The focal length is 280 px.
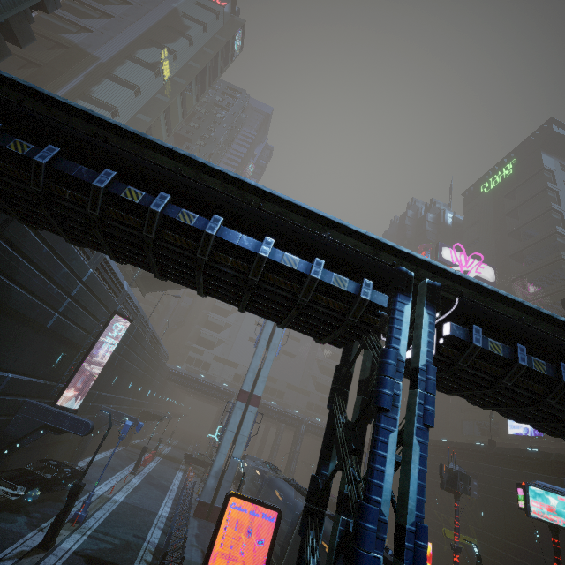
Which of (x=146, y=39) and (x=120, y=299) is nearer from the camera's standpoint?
(x=120, y=299)

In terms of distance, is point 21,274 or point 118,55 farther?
point 118,55

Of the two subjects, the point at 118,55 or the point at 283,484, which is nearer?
the point at 283,484

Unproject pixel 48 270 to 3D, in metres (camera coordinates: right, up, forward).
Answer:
(-10.46, 0.53, 12.61)

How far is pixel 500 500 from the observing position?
28031 millimetres

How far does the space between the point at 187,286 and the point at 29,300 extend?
9.00 m

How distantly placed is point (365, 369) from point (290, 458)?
52.2 m

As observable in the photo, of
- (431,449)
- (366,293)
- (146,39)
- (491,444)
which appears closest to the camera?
(366,293)

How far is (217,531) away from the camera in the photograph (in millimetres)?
10750

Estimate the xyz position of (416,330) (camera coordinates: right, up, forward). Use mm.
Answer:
(3399, -1223, 7180)

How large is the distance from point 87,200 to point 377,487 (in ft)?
28.2

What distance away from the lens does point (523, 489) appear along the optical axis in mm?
15047

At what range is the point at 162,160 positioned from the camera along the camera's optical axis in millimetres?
7074

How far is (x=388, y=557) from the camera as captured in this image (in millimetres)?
8812

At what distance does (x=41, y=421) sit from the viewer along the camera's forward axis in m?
14.5

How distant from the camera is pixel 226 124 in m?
73.9

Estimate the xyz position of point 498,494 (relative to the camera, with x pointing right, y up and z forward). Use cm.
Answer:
(2172, -2136, 2842)

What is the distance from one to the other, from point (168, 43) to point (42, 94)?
193 ft

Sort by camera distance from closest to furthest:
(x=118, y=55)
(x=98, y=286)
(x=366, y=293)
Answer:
(x=366, y=293) → (x=98, y=286) → (x=118, y=55)

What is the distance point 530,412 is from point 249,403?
74.2ft

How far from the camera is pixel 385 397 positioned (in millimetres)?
5980

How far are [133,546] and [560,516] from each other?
72.4ft

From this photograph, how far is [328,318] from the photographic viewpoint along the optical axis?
7.32 metres
